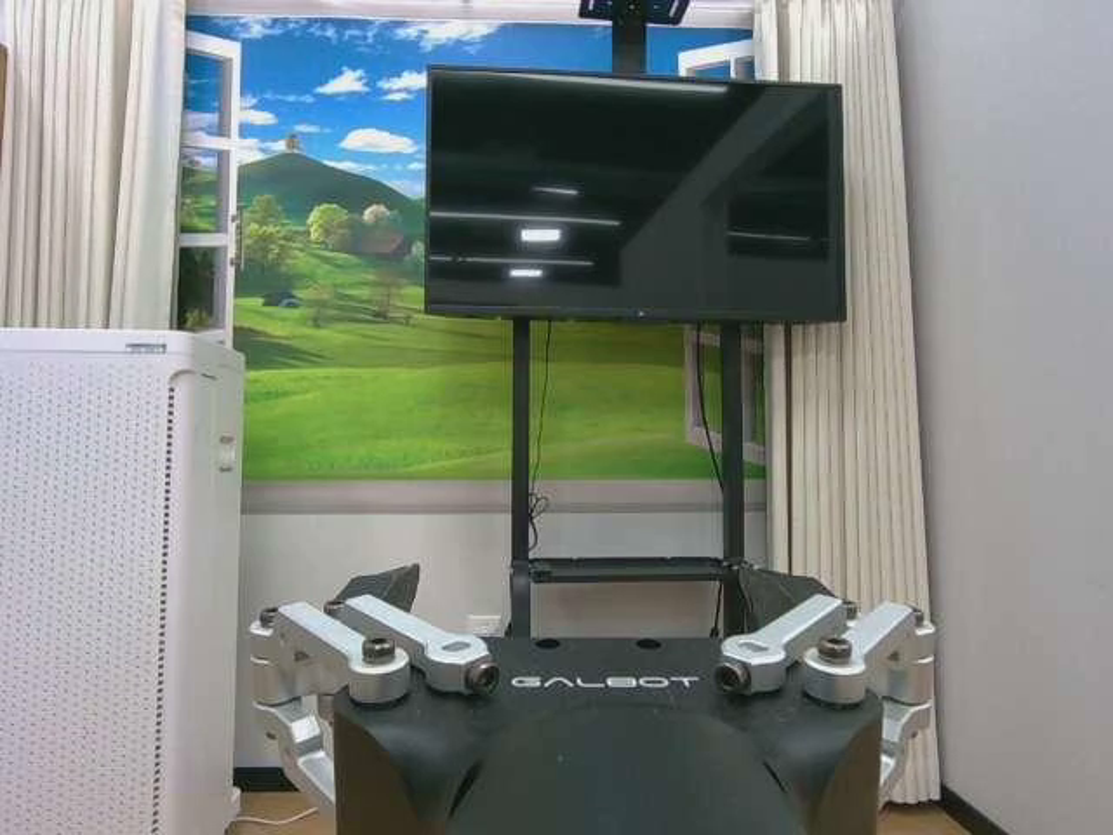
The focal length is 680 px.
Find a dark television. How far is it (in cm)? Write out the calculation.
Position in the image: (635, 195)
Opposite edges: (426, 189), (841, 203)
Span in the image = √((841 - 426)² + (203 - 189)²) = 415 px
Physical span ≈ 94.2 cm
Distance from the camera = focal length × physical span / span in the image = 680 × 94.2 / 415 = 154.4 cm
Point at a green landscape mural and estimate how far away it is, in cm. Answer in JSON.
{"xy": [350, 348], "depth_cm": 173.2}
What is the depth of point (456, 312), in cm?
148.9
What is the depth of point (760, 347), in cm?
176.3
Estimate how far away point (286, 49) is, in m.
1.760
